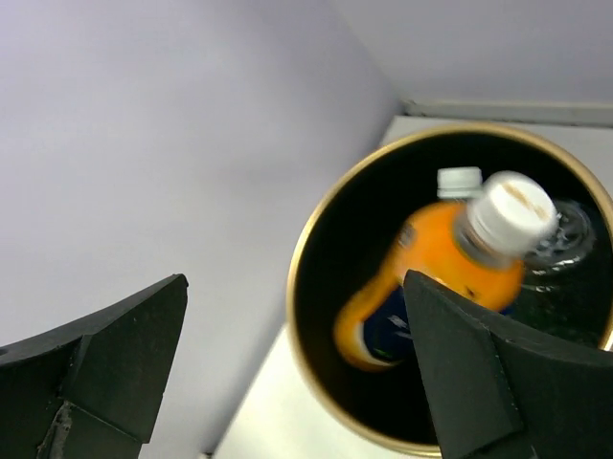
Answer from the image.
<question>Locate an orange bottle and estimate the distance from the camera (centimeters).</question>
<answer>x=433, y=243, 21.4 cm</answer>
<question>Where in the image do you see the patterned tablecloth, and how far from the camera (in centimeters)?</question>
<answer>No patterned tablecloth in this image.</answer>
